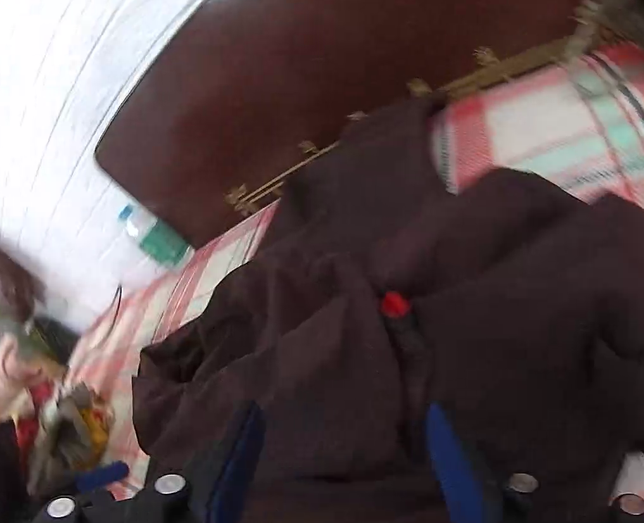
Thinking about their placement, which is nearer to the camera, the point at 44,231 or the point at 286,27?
the point at 286,27

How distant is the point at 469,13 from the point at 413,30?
2.20 inches

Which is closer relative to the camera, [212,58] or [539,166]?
[539,166]

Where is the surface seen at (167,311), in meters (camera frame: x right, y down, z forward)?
(-0.255, 0.078, 0.605)

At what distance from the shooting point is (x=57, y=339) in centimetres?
121.4

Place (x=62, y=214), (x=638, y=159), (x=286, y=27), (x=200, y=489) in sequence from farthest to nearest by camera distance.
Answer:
(x=62, y=214) > (x=286, y=27) > (x=638, y=159) > (x=200, y=489)

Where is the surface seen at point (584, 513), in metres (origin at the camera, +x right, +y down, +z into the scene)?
(0.054, 0.050, 0.054)

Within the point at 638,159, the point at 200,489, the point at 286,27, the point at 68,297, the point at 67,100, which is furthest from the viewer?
the point at 68,297

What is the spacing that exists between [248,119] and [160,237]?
0.303 m

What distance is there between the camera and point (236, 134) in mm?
458

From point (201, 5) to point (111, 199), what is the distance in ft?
1.363

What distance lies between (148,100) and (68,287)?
2.550 ft

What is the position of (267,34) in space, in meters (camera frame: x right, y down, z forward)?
(-0.058, -0.234, 0.351)

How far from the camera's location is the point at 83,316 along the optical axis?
3.588 feet

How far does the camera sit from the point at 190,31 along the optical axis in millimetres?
365

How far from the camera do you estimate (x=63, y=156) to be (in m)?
0.572

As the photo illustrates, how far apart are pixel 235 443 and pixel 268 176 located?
0.438m

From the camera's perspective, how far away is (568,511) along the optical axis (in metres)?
0.053

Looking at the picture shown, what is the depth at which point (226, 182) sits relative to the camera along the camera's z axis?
525 mm

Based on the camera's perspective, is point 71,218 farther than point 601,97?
Yes

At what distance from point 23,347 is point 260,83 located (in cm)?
136.7

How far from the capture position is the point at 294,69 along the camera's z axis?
1.225 feet

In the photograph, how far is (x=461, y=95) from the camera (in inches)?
13.24
